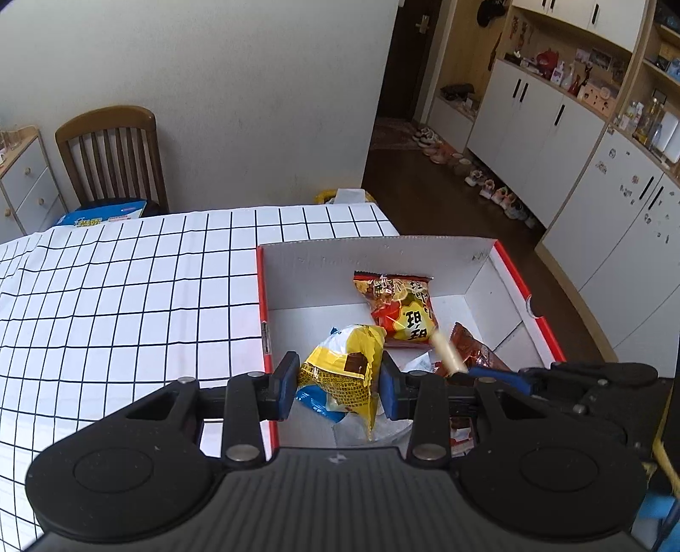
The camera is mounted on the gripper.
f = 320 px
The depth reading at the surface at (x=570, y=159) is 135.3 centimeters.
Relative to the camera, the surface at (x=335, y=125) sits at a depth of 109.5 centimeters.
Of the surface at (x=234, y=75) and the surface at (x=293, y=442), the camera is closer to the surface at (x=293, y=442).
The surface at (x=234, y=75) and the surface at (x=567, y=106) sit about 174.7 centimeters from each other.
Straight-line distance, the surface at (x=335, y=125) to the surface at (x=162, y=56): 68.5 centimeters.
